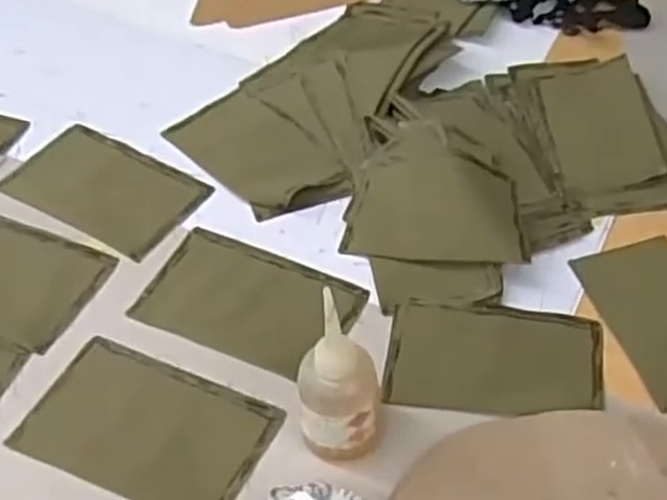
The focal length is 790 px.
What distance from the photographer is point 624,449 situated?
60.1 cm

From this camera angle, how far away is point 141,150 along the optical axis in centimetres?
88.7

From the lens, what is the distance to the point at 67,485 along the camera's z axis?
640mm

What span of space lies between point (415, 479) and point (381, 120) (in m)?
0.387

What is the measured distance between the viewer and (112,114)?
94.3 centimetres

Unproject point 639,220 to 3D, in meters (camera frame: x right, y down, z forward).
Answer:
(0.314, -0.031, 0.779)

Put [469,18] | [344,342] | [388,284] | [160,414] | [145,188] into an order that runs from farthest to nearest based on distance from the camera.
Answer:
[469,18] > [145,188] > [388,284] > [160,414] > [344,342]

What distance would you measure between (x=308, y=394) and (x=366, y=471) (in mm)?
89

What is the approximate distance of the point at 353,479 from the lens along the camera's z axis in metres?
0.623

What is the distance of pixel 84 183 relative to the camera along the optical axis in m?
0.857

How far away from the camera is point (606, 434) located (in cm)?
61.4

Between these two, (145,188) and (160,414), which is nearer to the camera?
(160,414)

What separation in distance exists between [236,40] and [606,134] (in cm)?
47.4

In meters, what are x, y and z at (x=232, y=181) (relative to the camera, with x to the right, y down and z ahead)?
(-0.105, -0.073, 0.870)

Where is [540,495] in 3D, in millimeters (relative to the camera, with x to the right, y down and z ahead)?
(162, 192, 600)

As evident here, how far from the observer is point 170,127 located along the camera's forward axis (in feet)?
2.968

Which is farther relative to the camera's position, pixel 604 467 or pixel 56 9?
pixel 56 9

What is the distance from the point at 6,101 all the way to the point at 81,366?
40.3 centimetres

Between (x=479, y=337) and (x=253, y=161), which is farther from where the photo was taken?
(x=253, y=161)

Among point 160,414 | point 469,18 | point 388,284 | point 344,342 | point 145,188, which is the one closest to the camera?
point 344,342

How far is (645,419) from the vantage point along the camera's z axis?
621 mm

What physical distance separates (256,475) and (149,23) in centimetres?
64.4

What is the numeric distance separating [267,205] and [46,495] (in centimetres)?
35.1
